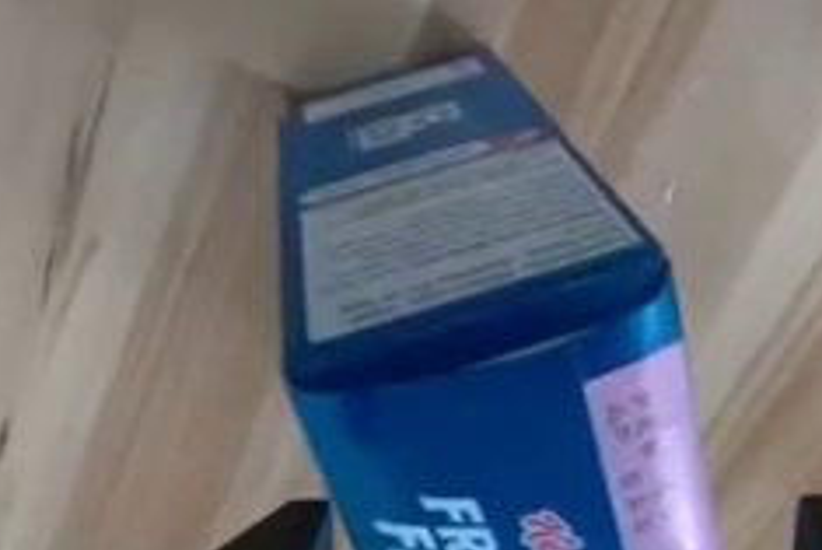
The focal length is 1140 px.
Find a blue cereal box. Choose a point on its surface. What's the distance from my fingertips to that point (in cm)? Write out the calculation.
Where the fingertips would meet: pixel (580, 541), depth ≈ 10.9 cm
Blue cereal box: pixel (484, 313), depth ≈ 11.8 cm
Forward = object depth - fingertip depth = 11.8 - 10.9 = 0.9 cm
Right of the fingertips ≈ -0.9 cm
Down from the fingertips ≈ -2.2 cm
Straight-line distance = √(forward² + right² + down²) = √(0.9² + (-0.9)² + (-2.2)²) = 2.5 cm
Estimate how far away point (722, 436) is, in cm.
27.5
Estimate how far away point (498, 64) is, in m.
0.210
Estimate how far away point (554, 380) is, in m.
0.117
